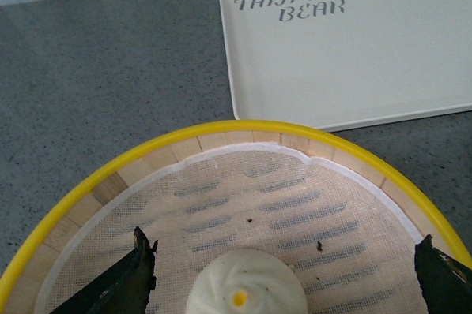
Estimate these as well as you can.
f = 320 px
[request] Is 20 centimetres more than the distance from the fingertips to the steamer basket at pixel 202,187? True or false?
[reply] True.
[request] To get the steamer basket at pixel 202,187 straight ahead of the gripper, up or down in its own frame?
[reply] Down.
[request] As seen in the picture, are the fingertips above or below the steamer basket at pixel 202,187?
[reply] Below.
